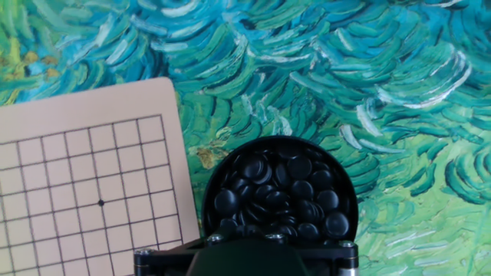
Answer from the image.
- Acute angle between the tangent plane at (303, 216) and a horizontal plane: 12°
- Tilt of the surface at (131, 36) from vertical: 90°
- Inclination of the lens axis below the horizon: 89°
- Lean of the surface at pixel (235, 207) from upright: 76°
